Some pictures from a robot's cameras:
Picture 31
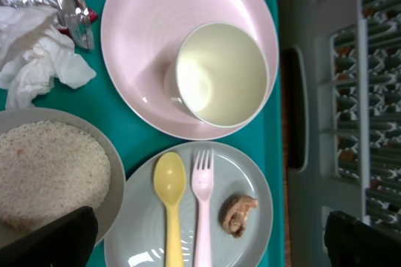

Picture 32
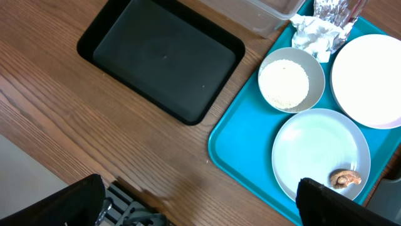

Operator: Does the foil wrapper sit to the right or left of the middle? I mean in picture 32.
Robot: right
